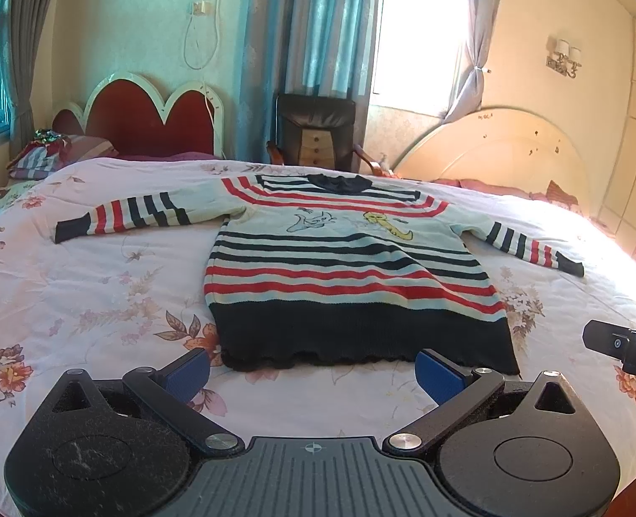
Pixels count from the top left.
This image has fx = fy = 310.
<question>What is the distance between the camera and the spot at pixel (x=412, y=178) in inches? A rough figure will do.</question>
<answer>approx. 79 in</answer>
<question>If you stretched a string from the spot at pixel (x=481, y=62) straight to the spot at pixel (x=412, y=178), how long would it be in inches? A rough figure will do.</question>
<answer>approx. 38 in</answer>
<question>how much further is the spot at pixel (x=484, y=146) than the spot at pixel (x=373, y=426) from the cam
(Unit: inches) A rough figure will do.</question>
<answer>approx. 63 in</answer>
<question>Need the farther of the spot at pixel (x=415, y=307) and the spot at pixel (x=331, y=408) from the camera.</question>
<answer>the spot at pixel (x=415, y=307)</answer>
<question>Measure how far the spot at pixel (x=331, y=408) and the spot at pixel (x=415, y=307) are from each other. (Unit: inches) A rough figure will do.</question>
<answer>approx. 7 in</answer>
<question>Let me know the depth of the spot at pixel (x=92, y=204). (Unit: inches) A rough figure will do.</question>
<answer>approx. 20 in</answer>
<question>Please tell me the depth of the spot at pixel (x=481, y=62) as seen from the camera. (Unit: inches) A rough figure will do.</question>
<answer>approx. 60 in</answer>
